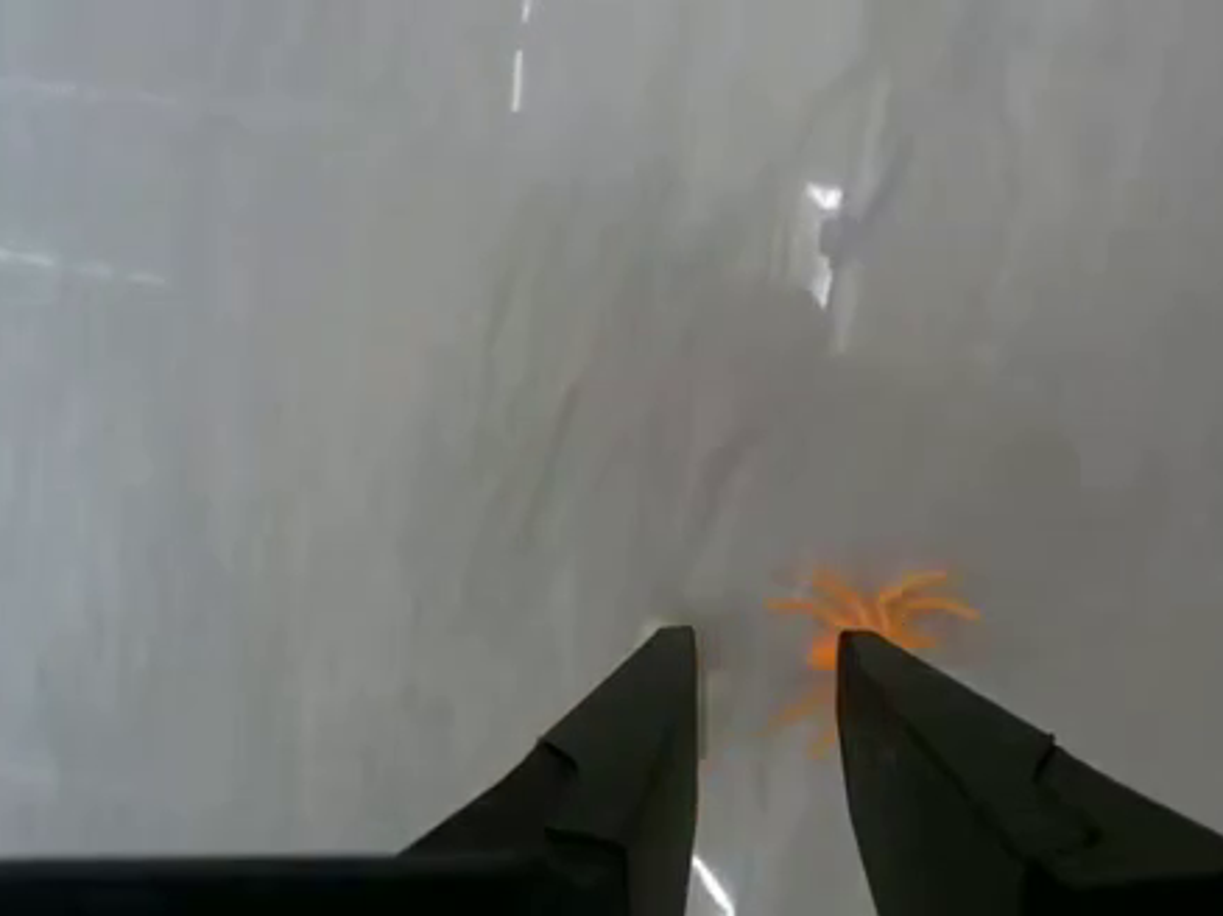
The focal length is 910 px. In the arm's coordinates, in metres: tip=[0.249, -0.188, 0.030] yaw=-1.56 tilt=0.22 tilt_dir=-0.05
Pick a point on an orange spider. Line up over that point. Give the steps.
Orange spider: pixel (897, 604)
Where the gripper would land: (748, 604)
Offset right in the image ≈ 0.024 m
Offset up in the image ≈ 0.000 m
Image right, in the arm's axes = (cos(yaw), sin(yaw)) = (cos(-1.56), sin(-1.56)) = (0.011, -1.000)
Image up, in the arm's axes = (-sin(yaw), cos(yaw)) = (1.000, 0.011)
Move = offset right × image right + offset up × image up = 0.024 × (0.011, -1.000) + 0.000 × (1.000, 0.011) = (0.000, -0.024) m
Goal = tip + move = (0.249, -0.188) + (0.000, -0.024) = (0.249, -0.212) m
Distance to move = √(0.000² + (-0.024)²) = 0.024 m
Lined up before moving (within 0.02 m)? 0.024 ≥ 0.02, so no
